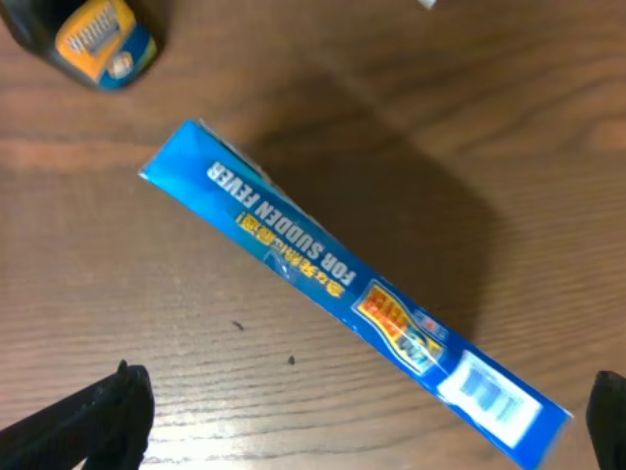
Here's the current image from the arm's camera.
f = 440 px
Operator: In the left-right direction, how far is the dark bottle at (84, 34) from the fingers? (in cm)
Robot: left by 12
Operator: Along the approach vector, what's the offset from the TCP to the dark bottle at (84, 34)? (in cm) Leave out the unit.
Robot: 13
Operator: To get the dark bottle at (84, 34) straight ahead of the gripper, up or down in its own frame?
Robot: up
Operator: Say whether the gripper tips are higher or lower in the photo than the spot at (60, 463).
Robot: higher
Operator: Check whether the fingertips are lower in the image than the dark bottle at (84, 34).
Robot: yes
